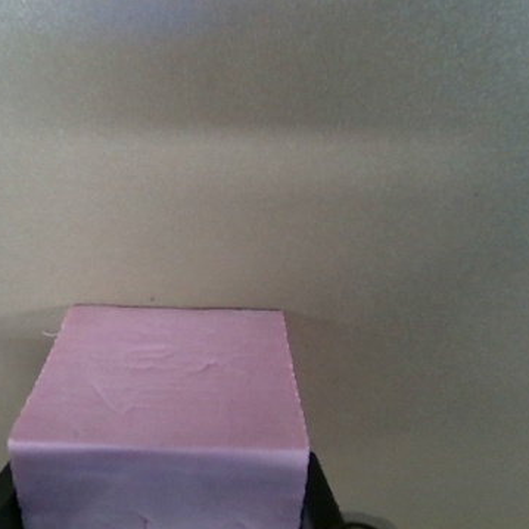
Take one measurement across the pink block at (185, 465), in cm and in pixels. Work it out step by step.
Actual size: about 6.2 cm
Edge pixels: (12, 462), (305, 468)
Apparent size = sqrt((305 - 12)^2 + (468 - 462)^2) = 293 px
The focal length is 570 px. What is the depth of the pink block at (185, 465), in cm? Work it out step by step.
Depth = focal length * actual size / apparent size = 570 * 6.2 / 293 = 12.1 cm
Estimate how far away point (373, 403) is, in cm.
18.7
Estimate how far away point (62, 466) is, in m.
0.12
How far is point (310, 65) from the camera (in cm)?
14.2
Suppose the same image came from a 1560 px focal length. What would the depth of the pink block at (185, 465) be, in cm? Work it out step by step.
Depth = focal length * actual size / apparent size = 1560 * 6.2 / 293 = 33.0 cm
